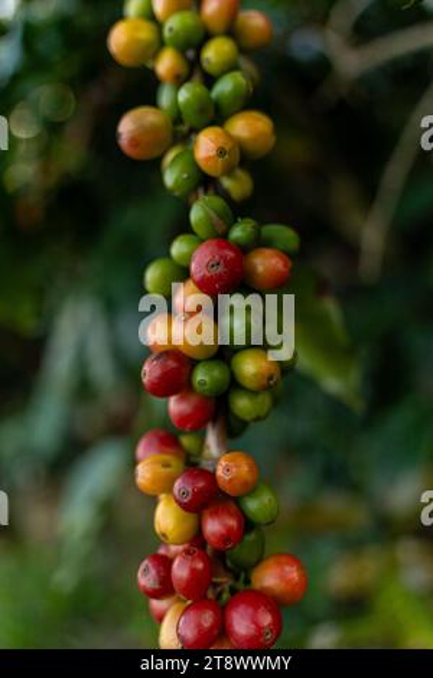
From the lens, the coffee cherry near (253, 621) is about 28.4 cm away.
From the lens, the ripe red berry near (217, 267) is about 29.5 cm away.
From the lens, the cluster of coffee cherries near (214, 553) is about 30.1 cm away.
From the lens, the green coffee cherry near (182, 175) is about 32.0 cm away.
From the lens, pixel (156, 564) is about 29.9 cm away.
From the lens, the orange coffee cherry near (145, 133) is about 33.1 cm away.
